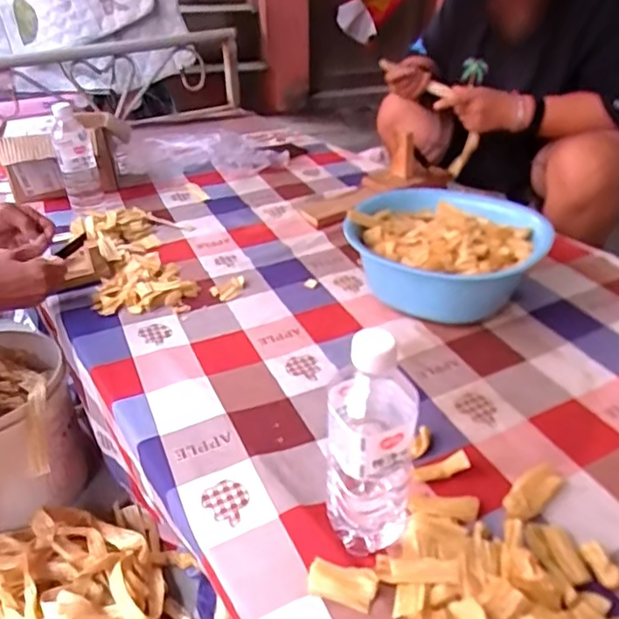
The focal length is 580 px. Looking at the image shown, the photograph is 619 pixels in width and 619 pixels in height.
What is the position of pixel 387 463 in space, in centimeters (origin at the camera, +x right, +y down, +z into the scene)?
(6.0, 11.8, 44.1)

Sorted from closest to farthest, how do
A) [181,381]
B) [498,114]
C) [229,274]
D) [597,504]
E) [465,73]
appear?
[597,504], [181,381], [229,274], [498,114], [465,73]

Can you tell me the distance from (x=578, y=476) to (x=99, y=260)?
0.730m

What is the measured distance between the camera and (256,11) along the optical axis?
7.601 ft

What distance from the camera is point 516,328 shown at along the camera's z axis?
2.509 ft

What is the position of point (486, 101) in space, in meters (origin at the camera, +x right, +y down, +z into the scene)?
(0.331, -0.388, 1.081)

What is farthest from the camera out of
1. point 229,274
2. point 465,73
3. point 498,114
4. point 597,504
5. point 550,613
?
point 465,73

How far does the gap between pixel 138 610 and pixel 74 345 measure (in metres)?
0.371

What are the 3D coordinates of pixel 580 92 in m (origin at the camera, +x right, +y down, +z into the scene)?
(0.504, -0.405, 1.077)

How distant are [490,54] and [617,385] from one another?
0.793 m

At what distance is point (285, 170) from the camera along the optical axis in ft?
4.048

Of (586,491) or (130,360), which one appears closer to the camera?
(586,491)

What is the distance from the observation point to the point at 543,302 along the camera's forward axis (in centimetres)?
80.6

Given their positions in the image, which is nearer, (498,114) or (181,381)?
(181,381)

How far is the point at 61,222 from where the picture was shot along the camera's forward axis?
1129 mm

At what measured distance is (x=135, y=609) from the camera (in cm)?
78.8

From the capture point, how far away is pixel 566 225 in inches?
43.30

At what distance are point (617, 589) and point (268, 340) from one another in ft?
1.531

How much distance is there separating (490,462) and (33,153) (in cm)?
99.6

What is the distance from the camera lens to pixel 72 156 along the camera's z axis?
1037mm

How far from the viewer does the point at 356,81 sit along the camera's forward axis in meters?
2.381

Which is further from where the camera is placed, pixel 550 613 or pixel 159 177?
pixel 159 177

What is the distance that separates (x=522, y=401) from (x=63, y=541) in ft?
2.288
